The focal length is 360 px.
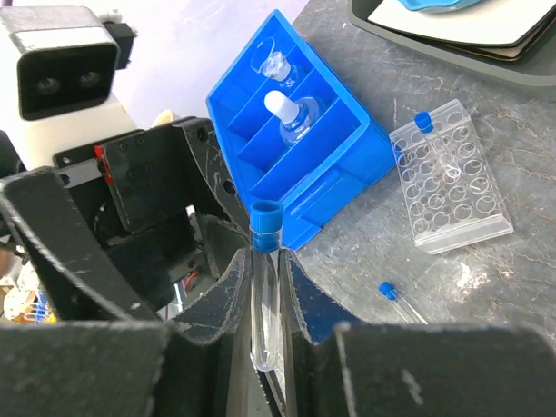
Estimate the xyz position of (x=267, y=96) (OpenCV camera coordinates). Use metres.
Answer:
(-0.013, -0.140, 0.445)

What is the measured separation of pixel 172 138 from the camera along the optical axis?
0.193 metres

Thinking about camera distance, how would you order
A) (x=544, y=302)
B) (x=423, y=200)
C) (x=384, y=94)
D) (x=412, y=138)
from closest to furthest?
(x=544, y=302)
(x=423, y=200)
(x=412, y=138)
(x=384, y=94)

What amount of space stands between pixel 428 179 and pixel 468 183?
0.037 m

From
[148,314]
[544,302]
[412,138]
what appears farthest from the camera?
[412,138]

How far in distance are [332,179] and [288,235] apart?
102mm

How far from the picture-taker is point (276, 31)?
580 mm

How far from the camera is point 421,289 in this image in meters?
0.347

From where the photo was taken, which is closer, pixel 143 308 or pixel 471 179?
pixel 143 308

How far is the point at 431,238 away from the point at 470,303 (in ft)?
0.215

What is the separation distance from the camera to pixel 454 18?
1.236 ft

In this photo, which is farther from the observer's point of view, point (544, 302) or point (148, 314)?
point (544, 302)

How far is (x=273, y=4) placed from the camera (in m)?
0.714

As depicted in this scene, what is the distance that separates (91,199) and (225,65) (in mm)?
657

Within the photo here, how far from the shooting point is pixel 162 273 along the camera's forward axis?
20.1 centimetres

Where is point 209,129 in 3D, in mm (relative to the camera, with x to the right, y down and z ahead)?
(-38, -44, 198)

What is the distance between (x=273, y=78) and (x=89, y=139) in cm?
37.8

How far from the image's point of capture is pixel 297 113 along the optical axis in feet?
1.505

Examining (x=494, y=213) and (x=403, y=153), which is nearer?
(x=494, y=213)

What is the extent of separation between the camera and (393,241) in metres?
0.385

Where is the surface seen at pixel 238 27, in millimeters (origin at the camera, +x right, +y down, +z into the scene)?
(-81, -370, 720)

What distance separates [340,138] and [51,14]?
0.370 m

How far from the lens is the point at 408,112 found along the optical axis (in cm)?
42.4
